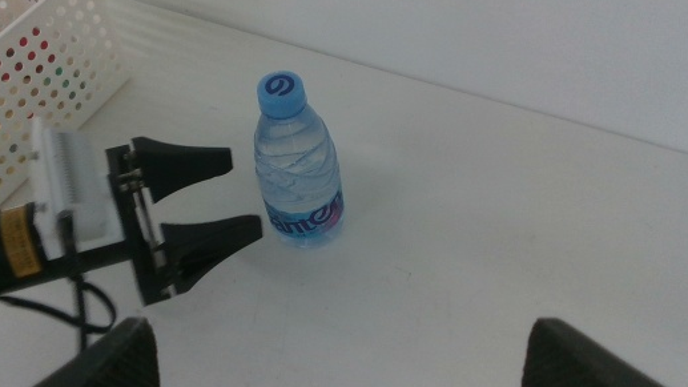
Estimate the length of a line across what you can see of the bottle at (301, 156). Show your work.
True size ≈ 6.1 cm
Endpoints: (255, 163), (336, 152)
Size in the image = sqrt((336 - 255)^2 + (163 - 152)^2) = 82 px
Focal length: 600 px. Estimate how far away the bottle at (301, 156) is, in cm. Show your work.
Distance = focal length * true size / size in the image = 600 * 6.1 / 82 = 44.6 cm
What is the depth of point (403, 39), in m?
0.61
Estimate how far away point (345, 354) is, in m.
0.47
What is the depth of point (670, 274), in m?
0.48
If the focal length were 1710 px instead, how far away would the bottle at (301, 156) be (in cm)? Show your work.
Distance = focal length * true size / size in the image = 1710 * 6.1 / 82 = 127.2 cm
